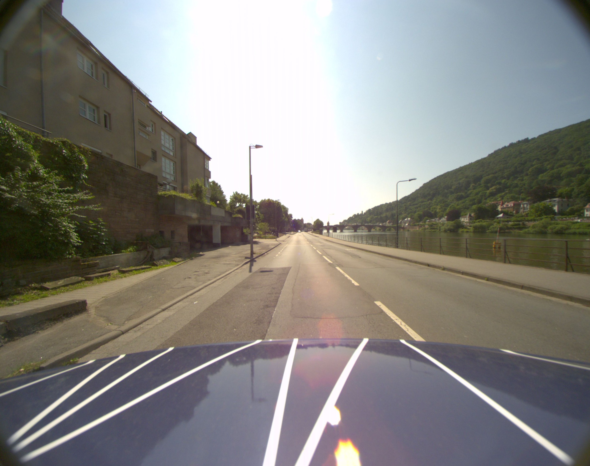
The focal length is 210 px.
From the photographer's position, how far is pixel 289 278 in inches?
317

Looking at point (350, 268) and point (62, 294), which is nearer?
point (62, 294)

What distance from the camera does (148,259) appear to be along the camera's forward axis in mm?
10481

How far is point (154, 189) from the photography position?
41.0 ft

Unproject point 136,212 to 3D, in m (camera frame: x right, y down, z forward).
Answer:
(-8.58, -1.23, 11.12)

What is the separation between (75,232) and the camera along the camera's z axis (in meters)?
8.04

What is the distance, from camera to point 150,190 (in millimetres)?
12180

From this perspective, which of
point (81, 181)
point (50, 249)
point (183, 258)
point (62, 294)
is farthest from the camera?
point (183, 258)

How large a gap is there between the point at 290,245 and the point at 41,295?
2311 centimetres

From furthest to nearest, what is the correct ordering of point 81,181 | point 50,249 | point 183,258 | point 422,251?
point 422,251 → point 183,258 → point 81,181 → point 50,249

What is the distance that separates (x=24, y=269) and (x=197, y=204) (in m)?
10.4

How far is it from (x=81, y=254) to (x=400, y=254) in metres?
19.0

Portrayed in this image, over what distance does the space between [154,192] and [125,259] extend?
4998 millimetres

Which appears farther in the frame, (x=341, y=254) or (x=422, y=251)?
(x=341, y=254)

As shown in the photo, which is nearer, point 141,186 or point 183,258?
point 141,186

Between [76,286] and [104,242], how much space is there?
9.81ft

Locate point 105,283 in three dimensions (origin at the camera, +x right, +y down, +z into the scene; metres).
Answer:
(-6.34, 1.62, 6.90)

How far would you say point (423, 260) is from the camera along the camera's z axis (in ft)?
42.3

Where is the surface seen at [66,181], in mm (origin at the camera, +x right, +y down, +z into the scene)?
(-8432, -1962, 7620)

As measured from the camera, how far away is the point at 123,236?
10.2 metres

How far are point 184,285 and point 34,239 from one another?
3.98 metres

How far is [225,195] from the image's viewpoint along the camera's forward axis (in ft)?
237

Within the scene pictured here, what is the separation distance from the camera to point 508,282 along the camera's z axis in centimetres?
711
